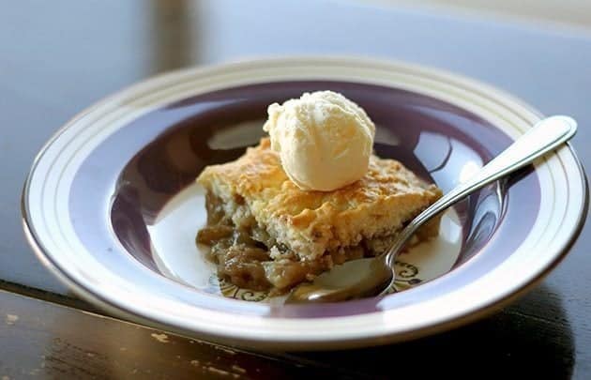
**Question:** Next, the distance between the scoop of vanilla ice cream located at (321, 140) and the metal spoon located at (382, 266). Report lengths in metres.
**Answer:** 0.058

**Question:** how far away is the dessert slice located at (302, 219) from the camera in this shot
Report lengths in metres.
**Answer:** 0.499

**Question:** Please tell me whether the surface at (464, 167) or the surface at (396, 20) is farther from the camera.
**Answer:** surface at (396, 20)

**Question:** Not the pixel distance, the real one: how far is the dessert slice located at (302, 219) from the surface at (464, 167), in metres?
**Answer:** 0.100

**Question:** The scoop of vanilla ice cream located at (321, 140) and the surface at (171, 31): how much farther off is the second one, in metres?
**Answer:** 0.241

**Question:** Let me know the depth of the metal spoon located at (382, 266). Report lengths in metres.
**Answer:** 0.494

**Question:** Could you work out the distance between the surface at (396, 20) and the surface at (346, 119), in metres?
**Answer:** 0.261

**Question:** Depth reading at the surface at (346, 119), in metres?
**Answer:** 0.513

